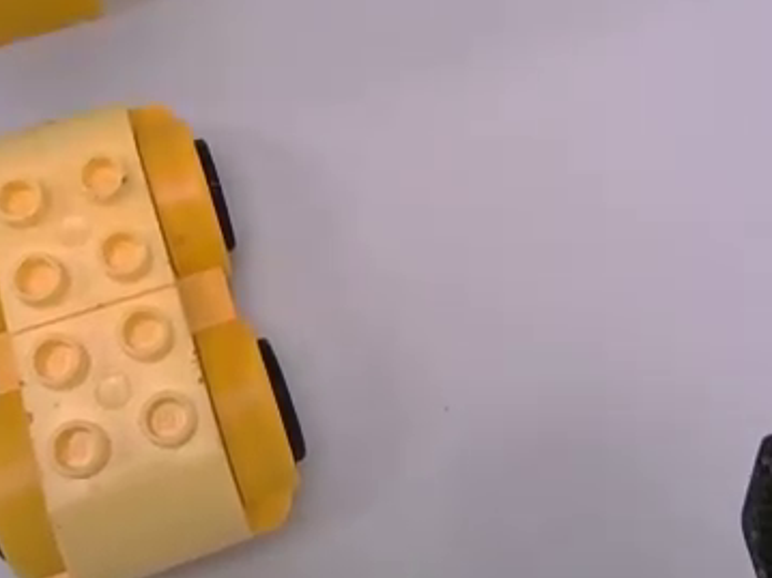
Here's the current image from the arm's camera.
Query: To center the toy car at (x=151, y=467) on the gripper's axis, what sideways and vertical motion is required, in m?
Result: Left 0.033 metres, down 0.037 metres.
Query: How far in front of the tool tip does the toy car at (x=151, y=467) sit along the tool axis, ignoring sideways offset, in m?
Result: 0.040 metres.
